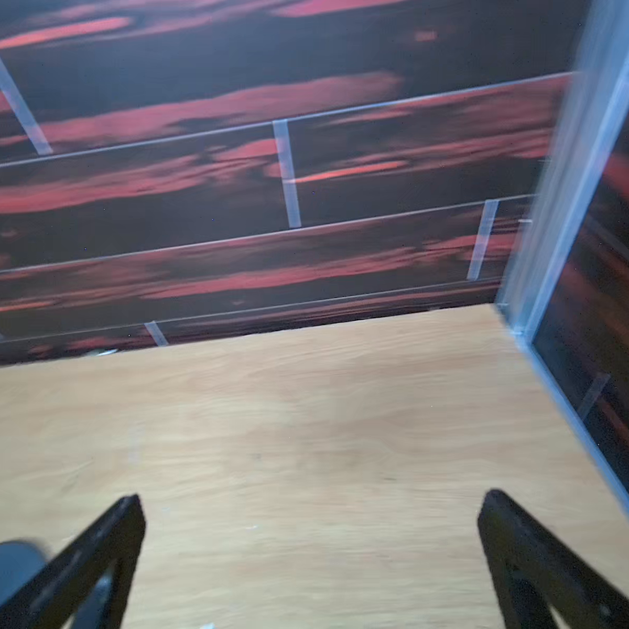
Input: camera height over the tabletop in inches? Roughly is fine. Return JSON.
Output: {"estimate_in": 14}
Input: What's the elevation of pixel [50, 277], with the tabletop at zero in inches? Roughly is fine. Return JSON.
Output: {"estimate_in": 5}
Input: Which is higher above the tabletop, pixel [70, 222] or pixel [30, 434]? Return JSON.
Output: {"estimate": "pixel [70, 222]"}
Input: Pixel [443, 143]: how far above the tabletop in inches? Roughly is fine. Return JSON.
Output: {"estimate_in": 8}
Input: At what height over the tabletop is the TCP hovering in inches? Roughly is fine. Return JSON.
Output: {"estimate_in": 10}
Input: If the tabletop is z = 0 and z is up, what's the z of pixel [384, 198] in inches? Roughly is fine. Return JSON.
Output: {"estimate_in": 7}
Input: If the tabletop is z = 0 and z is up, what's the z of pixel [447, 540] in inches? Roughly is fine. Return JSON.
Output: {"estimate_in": 0}
